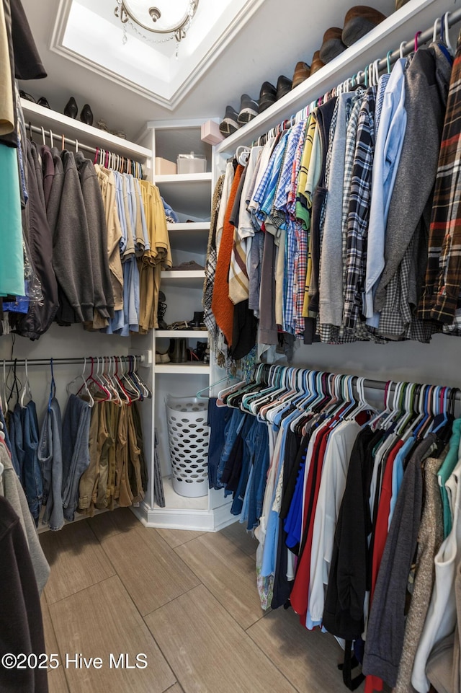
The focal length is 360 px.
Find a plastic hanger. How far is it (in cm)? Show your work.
Position in the image: (25, 387)
Edge pixels: (23, 408), (27, 359)
Apparent span = sqrt((27 - 23)^2 + (408 - 359)^2) = 49 px
Actual span: about 23.9 cm
Depth = focal length * actual span / apparent span = 360 * 23.9 / 49 = 175.6 cm
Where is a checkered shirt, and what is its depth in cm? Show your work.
Position in the image: (360, 210)
Edge pixels: (349, 327), (371, 86)
Apparent span = sqrt((371 - 349)^2 + (327 - 86)^2) = 242 px
Actual span: about 70.8 cm
Depth = focal length * actual span / apparent span = 360 * 70.8 / 242 = 105.3 cm
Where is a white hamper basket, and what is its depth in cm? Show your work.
Position in the image: (188, 445)
Edge pixels: (184, 397), (192, 497)
Apparent span = sqrt((192 - 184)^2 + (497 - 397)^2) = 100 px
Actual span: about 56.5 cm
Depth = focal length * actual span / apparent span = 360 * 56.5 / 100 = 203.4 cm
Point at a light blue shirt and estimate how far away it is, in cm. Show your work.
Position in the image: (383, 181)
Edge pixels: (368, 324), (400, 58)
Apparent span = sqrt((400 - 368)^2 + (324 - 58)^2) = 268 px
Actual span: about 75.6 cm
Depth = focal length * actual span / apparent span = 360 * 75.6 / 268 = 101.6 cm
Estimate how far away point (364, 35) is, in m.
1.201
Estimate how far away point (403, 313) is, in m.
1.026
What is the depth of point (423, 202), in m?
0.978
